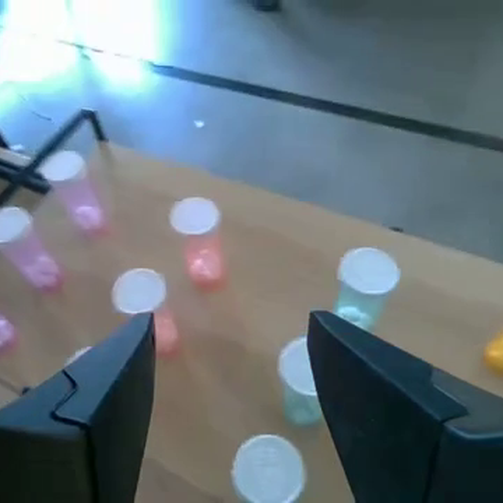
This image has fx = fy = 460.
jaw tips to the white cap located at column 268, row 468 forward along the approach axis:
38 millimetres
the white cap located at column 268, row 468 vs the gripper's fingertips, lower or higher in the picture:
lower
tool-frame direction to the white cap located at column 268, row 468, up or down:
down
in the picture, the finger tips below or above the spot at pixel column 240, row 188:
below
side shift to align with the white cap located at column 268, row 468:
right 17 millimetres
